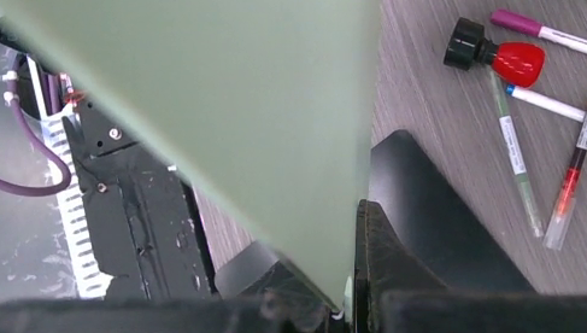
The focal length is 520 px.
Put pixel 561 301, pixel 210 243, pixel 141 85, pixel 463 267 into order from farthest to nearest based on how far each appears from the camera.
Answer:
pixel 210 243
pixel 463 267
pixel 141 85
pixel 561 301

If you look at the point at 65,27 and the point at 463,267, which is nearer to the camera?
the point at 65,27

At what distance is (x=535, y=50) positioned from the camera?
0.390 metres

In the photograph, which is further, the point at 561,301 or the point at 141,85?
the point at 141,85

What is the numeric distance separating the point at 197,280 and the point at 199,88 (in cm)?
44.9

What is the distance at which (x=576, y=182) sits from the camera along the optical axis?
1.280 feet

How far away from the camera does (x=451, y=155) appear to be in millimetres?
430

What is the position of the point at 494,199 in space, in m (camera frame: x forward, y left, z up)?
(0.417, -0.168, -0.028)

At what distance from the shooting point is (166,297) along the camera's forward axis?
49.8cm

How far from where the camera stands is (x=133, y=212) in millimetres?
513

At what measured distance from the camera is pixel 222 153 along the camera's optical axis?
0.217 feet

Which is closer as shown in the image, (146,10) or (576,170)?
(146,10)

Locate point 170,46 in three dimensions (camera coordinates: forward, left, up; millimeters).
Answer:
(58, 13, 13)

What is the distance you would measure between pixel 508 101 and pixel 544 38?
0.061m

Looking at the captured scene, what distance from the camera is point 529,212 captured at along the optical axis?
1.321ft

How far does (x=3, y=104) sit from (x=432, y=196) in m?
0.438

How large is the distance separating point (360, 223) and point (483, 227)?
332 mm

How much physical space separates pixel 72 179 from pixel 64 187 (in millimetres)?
11

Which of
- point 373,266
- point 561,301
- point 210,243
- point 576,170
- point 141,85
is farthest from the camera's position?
point 210,243

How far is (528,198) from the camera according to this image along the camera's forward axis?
40.3 centimetres

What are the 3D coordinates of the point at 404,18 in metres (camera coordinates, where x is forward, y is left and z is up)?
(0.450, -0.099, 0.131)

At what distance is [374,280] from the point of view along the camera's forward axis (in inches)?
3.37

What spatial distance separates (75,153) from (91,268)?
4.34 inches
